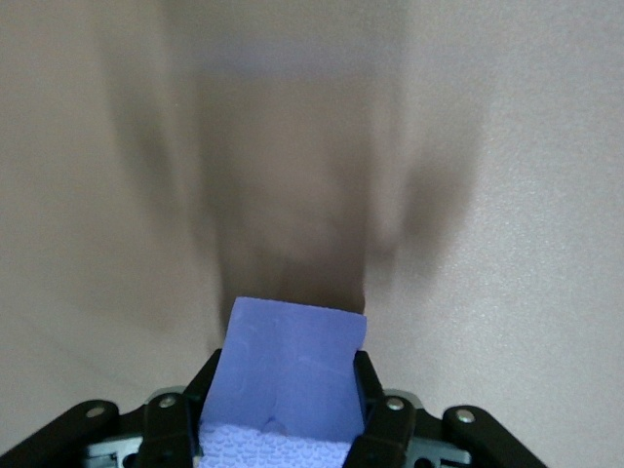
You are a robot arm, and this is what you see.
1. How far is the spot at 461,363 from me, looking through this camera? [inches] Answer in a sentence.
The spot at 461,363 appears at a camera distance of 6.6 inches.
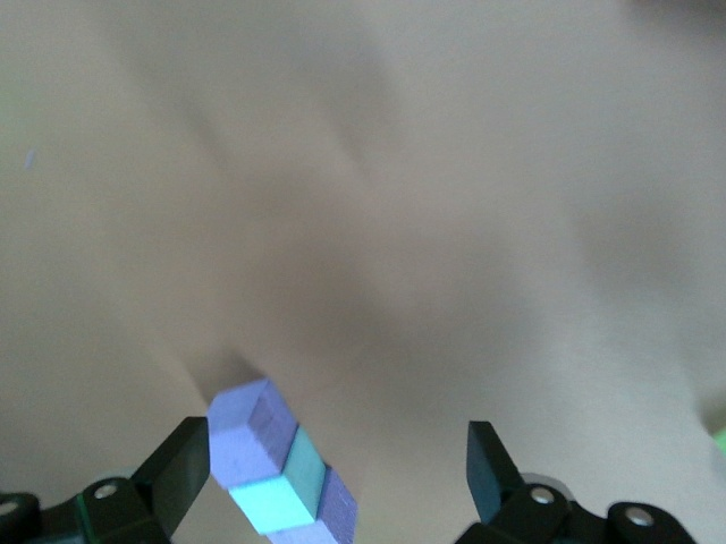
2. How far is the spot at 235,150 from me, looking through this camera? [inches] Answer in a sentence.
The spot at 235,150 appears at a camera distance of 12.3 inches.
